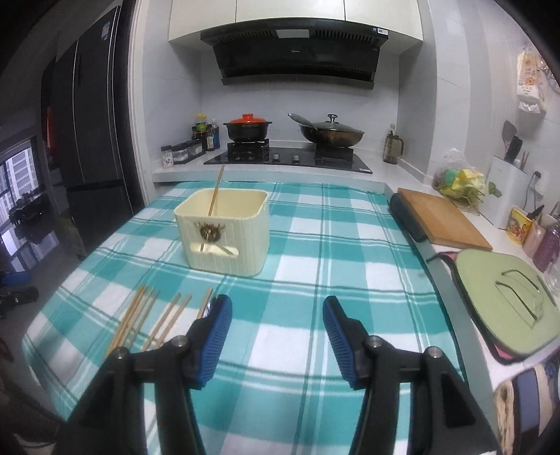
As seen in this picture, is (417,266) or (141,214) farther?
(141,214)

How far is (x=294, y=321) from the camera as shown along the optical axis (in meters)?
0.315

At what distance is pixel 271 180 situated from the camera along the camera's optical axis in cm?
80.1

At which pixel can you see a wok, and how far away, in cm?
(331, 134), 82.3 cm

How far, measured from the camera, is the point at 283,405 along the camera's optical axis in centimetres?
20.4

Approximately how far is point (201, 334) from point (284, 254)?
14.89 inches

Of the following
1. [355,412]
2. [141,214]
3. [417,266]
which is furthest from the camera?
[141,214]

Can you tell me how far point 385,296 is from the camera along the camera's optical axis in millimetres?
346

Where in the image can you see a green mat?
(504, 300)

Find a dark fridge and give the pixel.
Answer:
(91, 139)

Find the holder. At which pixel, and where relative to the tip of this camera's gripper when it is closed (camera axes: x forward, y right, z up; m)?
(224, 232), offset (0.216, -0.086, 0.052)

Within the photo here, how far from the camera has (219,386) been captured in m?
0.222

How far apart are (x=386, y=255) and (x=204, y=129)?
1.201m

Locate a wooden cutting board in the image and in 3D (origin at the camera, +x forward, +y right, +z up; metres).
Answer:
(442,218), at (0.440, 0.439, 0.062)

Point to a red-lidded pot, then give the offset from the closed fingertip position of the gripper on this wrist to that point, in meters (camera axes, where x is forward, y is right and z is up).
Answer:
(247, 126), offset (0.780, -0.137, 0.584)

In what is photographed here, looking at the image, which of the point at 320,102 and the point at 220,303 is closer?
the point at 220,303

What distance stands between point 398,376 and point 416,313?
33.6 centimetres

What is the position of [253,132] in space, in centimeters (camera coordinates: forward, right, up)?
(93.9, -11.1, 52.9)

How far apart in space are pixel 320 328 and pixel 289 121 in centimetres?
121.7

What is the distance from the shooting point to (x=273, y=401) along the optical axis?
0.686ft

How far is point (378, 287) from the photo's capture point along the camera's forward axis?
36.5 cm

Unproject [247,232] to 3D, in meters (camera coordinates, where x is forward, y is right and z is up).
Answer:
(0.341, -0.046, 0.015)

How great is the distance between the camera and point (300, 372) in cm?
24.3
